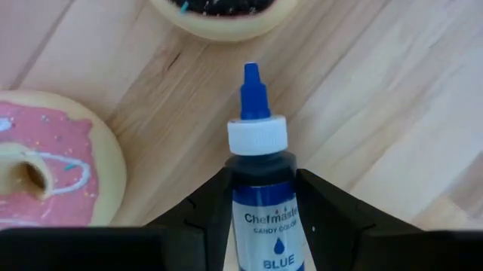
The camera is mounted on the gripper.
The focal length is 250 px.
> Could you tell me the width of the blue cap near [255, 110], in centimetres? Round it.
1 centimetre
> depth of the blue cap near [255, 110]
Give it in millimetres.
105 millimetres
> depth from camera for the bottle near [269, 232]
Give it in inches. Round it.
4 inches
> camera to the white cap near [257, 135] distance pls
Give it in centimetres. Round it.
10 centimetres
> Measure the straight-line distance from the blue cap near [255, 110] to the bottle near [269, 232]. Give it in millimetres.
51 millimetres
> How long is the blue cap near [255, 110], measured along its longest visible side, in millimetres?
25 millimetres
